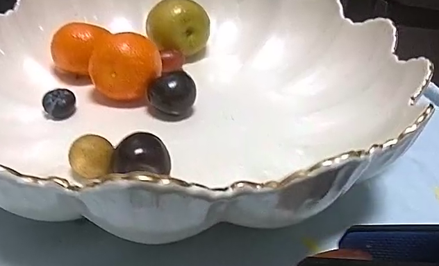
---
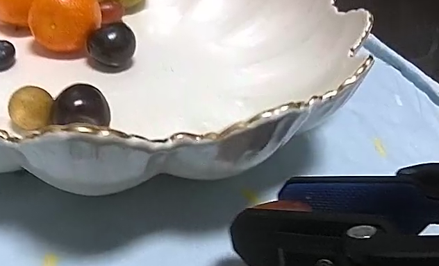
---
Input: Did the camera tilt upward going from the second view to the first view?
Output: yes
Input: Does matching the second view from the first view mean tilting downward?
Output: yes
